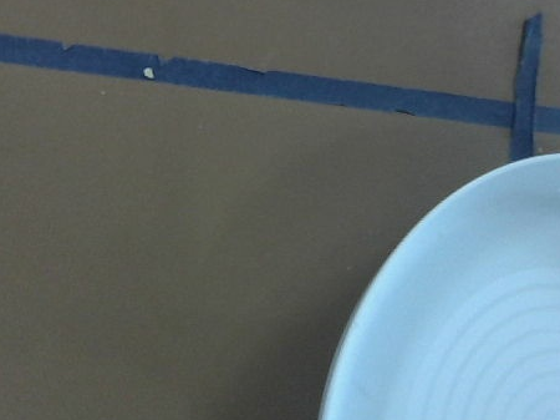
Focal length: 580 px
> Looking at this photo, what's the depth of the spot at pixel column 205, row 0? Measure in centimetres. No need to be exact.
20 centimetres.
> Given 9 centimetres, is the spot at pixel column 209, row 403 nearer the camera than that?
No.
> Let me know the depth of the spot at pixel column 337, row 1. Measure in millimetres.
208 millimetres.
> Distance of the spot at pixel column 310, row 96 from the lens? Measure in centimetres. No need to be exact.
20 centimetres.
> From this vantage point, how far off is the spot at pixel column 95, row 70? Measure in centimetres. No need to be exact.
19 centimetres.
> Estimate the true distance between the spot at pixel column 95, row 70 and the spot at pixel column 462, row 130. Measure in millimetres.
133 millimetres.
